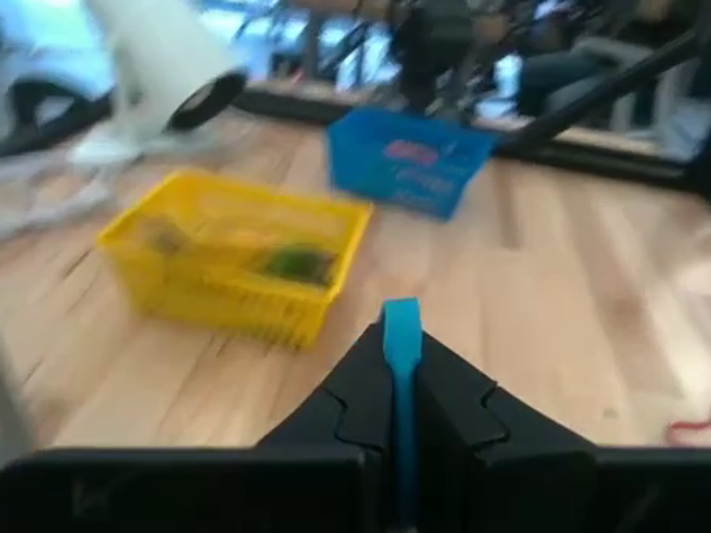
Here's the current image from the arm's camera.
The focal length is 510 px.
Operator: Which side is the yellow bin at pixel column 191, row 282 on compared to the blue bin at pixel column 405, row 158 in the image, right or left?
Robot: left
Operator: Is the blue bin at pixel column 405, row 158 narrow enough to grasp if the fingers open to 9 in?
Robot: yes
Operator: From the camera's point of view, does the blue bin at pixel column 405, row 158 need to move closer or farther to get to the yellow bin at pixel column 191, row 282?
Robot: closer
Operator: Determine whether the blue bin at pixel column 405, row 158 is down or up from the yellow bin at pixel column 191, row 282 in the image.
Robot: up
